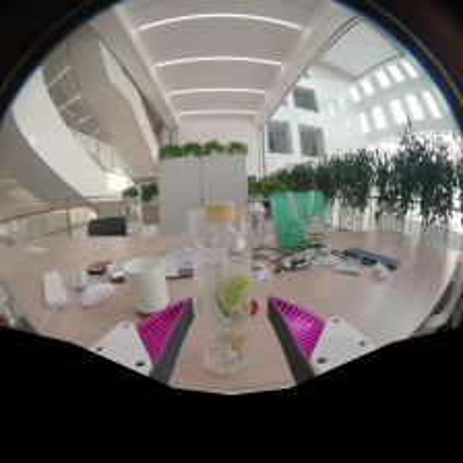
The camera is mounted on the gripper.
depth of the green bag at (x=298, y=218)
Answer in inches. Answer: The green bag at (x=298, y=218) sits about 29.4 inches away.
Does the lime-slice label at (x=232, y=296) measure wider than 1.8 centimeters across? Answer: yes
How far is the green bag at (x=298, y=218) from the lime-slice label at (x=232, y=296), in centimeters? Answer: They're about 66.0 centimeters apart.
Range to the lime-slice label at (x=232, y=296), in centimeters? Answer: The lime-slice label at (x=232, y=296) sits about 16.5 centimeters away.
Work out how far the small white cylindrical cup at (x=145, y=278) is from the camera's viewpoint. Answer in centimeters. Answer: Around 28.8 centimeters.
